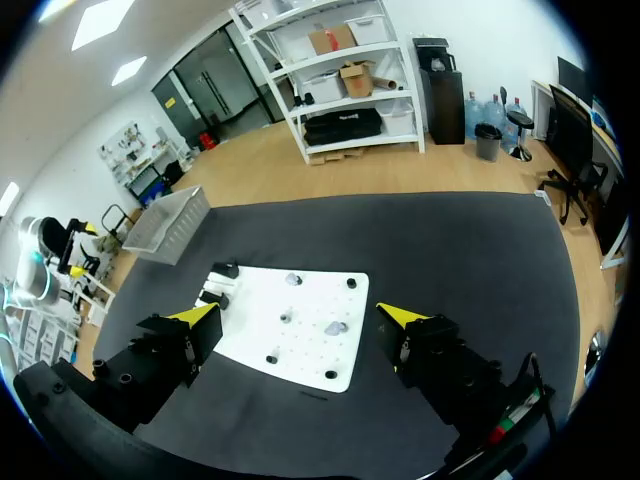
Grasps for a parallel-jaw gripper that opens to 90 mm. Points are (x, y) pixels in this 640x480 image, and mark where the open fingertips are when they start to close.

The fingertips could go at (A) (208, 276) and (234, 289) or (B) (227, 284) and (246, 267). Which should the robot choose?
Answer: B

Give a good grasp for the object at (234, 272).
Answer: [[212, 274], [244, 273]]

